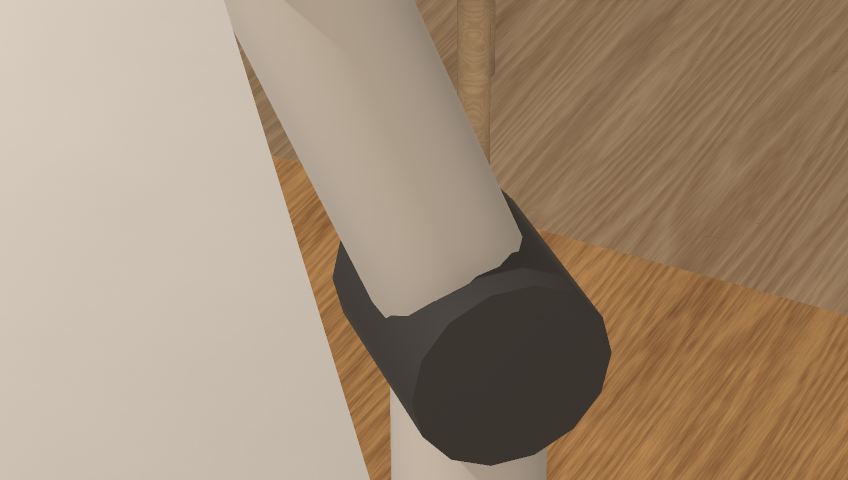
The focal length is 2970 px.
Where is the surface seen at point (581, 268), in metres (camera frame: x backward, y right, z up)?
(-1.504, 0.080, -0.014)

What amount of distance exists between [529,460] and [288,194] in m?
0.443

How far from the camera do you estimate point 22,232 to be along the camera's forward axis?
2.100 feet

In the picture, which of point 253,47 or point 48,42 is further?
point 253,47

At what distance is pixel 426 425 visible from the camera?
1097 millimetres

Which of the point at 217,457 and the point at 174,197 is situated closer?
the point at 217,457

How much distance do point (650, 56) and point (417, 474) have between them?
6.034ft

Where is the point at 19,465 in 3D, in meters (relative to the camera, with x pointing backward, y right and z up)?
(-0.572, -0.078, -0.043)

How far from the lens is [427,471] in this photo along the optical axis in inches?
45.01

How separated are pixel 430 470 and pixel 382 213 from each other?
12.9 centimetres

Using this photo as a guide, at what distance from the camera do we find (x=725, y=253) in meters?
2.658

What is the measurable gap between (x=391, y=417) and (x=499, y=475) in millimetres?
50

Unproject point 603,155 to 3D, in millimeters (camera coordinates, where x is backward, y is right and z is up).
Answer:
(-2797, 169, 80)

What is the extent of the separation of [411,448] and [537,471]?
0.052m

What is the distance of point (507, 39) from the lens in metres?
2.981

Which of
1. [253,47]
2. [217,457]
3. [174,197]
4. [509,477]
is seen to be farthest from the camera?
[509,477]

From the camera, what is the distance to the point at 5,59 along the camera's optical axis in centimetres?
70.2

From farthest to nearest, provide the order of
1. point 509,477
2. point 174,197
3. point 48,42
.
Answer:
point 509,477
point 48,42
point 174,197

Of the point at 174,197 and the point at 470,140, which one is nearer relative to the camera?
the point at 174,197

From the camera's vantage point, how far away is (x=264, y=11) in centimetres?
100.1

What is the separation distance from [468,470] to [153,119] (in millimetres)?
479

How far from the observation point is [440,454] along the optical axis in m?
1.135

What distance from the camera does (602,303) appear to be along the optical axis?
147.8cm
